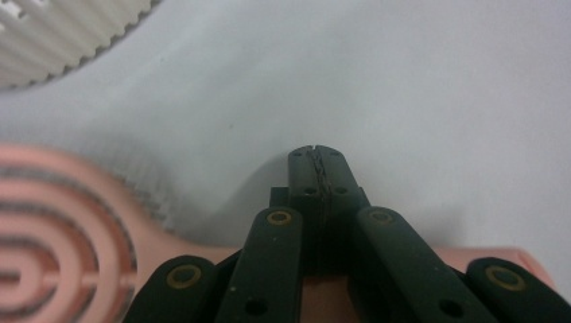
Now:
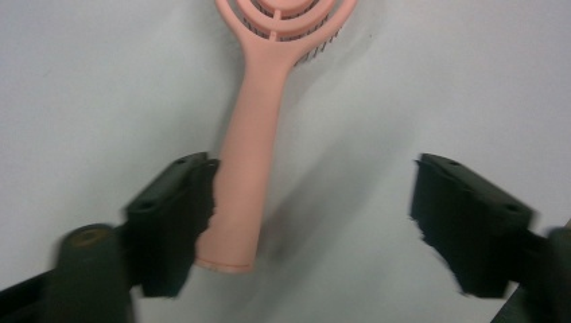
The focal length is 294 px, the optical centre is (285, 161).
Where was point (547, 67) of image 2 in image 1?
out of view
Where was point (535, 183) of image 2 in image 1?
out of view
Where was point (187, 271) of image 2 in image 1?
on the gripper
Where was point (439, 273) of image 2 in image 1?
out of view
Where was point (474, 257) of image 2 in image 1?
on the gripper
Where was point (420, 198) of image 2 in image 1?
on the gripper
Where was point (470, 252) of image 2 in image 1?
on the gripper
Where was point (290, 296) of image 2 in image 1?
out of view
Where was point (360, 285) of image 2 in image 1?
out of view
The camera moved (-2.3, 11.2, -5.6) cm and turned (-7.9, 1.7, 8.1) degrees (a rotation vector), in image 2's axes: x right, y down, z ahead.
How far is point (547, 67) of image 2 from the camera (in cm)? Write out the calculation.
Match in image 1: out of view, so can't triangulate
Depth by eye: about 16.2 cm
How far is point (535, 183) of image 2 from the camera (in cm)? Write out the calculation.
Match in image 1: out of view, so can't triangulate
Depth by eye: about 15.9 cm
